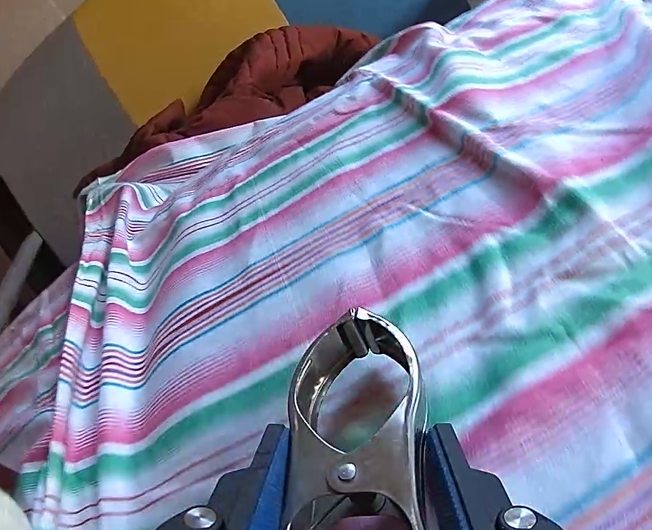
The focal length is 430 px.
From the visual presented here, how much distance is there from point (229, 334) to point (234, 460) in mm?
66

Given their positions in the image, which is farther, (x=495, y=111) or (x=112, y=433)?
(x=495, y=111)

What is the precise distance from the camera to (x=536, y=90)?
0.778 feet

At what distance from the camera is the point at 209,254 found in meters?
0.263

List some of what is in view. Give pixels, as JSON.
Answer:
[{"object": "metal clamp", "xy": [352, 446]}]

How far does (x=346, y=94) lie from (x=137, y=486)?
0.316m

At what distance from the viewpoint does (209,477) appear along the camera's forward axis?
146 millimetres

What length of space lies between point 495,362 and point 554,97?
186 mm

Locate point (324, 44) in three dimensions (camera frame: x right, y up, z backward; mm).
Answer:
(-7, 364, -645)

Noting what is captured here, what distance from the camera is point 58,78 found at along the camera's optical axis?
0.762m

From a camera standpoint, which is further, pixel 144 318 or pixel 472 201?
pixel 144 318

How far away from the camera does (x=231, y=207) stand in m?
0.295

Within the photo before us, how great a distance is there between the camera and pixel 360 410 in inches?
5.51

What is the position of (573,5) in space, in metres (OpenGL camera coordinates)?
(0.228, 0.262, -0.312)

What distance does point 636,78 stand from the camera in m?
0.201

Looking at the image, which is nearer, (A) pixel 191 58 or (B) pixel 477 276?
(B) pixel 477 276

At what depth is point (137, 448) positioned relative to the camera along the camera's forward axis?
180 millimetres

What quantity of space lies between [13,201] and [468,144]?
112.3 cm
